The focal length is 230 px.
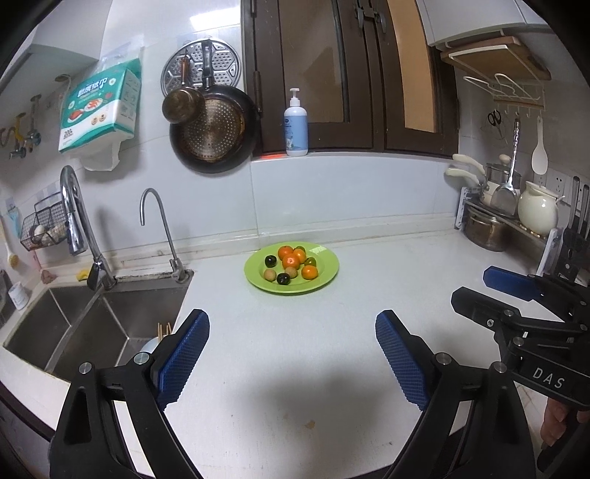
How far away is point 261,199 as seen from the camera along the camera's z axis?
1.928ft

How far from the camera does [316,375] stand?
0.943ft

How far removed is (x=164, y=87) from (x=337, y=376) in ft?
2.37

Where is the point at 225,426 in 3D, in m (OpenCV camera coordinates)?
(-0.086, 0.225, 0.215)

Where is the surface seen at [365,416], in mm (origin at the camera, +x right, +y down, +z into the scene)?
(93, 211, 219)

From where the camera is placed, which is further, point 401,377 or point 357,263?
point 357,263

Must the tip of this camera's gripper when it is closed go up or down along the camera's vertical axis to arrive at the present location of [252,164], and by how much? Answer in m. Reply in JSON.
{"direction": "up", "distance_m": 0.251}

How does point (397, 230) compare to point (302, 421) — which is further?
point (397, 230)

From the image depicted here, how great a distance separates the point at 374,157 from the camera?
1.867ft

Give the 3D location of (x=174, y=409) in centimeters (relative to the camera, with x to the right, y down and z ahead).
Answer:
(-16.5, 22.5, 22.7)

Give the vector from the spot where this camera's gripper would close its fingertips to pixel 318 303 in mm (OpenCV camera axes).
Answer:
(51, 69, 297)

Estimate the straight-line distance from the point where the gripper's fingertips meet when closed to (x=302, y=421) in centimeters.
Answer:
20.3

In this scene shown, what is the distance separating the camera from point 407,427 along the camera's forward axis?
0.620 feet

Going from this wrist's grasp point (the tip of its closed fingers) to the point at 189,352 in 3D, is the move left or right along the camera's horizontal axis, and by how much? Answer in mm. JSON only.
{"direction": "left", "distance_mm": 45}

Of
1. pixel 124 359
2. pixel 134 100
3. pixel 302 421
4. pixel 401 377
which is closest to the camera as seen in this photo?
pixel 401 377

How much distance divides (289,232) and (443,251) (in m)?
0.46

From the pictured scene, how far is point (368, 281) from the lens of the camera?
0.48 metres

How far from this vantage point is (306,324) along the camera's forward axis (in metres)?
0.38

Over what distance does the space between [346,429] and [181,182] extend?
62.7 cm

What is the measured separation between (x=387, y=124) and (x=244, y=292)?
2.099ft

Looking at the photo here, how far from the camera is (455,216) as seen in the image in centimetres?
68.6

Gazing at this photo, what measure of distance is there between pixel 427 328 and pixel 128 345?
2.733 feet

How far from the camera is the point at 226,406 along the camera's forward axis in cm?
24.3

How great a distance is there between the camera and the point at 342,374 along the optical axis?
0.28 m

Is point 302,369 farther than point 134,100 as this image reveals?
No

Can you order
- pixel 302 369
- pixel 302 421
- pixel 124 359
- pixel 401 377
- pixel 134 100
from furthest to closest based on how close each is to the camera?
pixel 124 359 > pixel 134 100 > pixel 302 369 > pixel 302 421 > pixel 401 377

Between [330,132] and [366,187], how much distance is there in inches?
7.50
